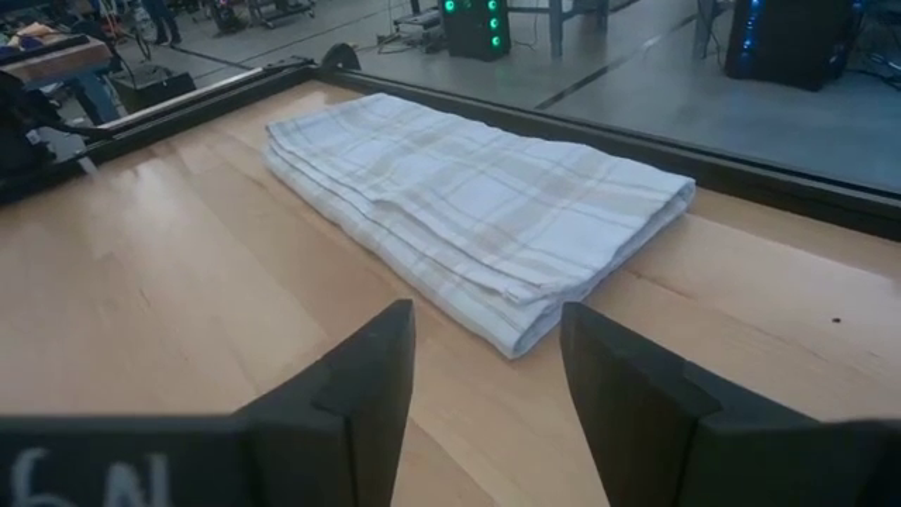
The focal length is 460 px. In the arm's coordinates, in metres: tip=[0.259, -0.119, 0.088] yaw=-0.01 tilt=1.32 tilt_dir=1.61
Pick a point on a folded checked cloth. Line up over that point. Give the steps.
Folded checked cloth: at (479, 211)
Where the gripper would land: below the picture
Error right in the picture ~ -0.004 m
Error up in the picture ~ 0.177 m
Picture right, in the arm's axes = (cos(yaw), sin(yaw)) = (cos(-0.01), sin(-0.01)) = (1.000, -0.010)
Picture up, in the arm's axes = (-sin(yaw), cos(yaw)) = (0.010, 1.000)
Move = error right * picture right + error up * picture up = -0.004 * (1.000, -0.010) + 0.177 * (0.010, 1.000) = (-0.002, 0.177) m
Target = tip + move = (0.259, -0.119) + (-0.002, 0.177) = (0.257, 0.058) m
Distance to move = sqrt((-0.002)**2 + 0.177**2) = 0.177 m
Already lined up (within 0.02 m)? 0.177 >= 0.02, so no
